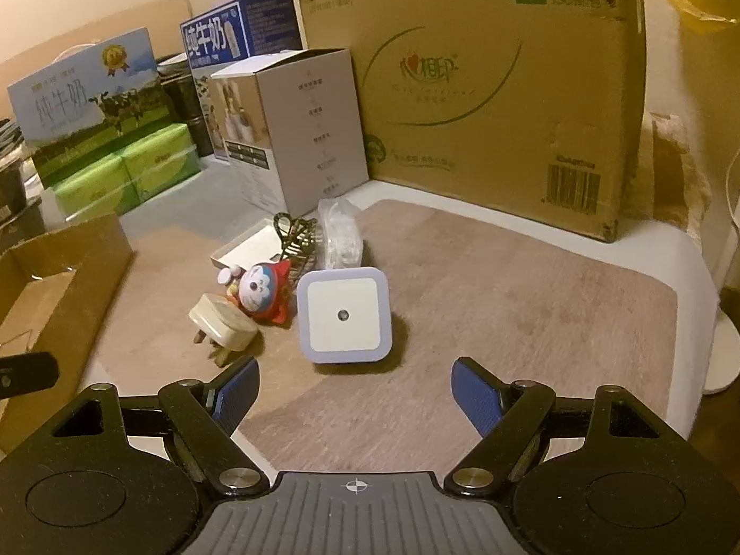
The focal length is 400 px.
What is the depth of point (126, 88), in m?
0.55
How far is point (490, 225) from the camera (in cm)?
39.4
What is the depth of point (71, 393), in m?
0.28
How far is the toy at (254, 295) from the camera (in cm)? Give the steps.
Physical size ≈ 4.4 cm
Edges: (254, 265), (254, 319)
Size in the image = 319 − 265 = 54 px
Depth = focal length × physical size / size in the image = 400 × 4.4 / 54 = 32.6 cm
